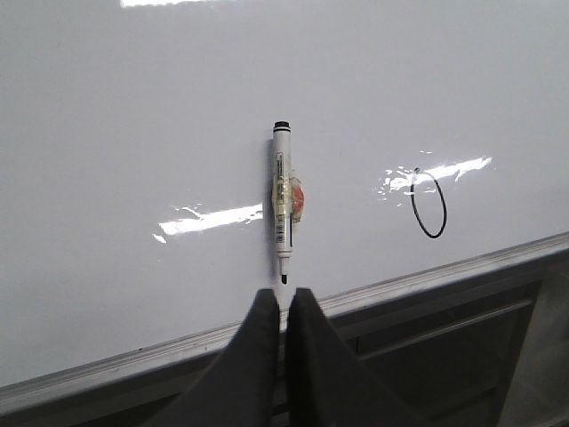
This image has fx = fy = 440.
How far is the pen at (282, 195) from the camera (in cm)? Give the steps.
Physical span ~ 13.6 cm
Endpoints: (282, 121), (282, 282)
Apparent span = 282 - 121 = 161 px
Distance = focal length * physical span / apparent span = 440 * 13.6 / 161 = 37.2 cm
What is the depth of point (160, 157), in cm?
35.9
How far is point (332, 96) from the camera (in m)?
0.41
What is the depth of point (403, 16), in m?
0.44
